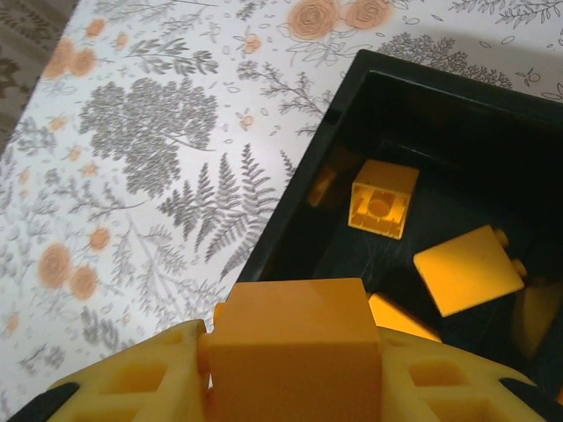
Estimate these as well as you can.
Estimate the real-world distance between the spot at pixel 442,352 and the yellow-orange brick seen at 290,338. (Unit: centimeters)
3.3
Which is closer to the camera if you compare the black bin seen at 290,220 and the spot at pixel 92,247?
black bin seen at 290,220
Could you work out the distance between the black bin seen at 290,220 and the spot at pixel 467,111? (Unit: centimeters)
8.7
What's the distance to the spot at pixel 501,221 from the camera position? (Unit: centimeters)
18.9
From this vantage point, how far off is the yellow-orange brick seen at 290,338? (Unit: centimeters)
7.2
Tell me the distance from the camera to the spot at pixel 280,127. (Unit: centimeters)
25.2
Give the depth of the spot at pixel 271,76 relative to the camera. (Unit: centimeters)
26.3
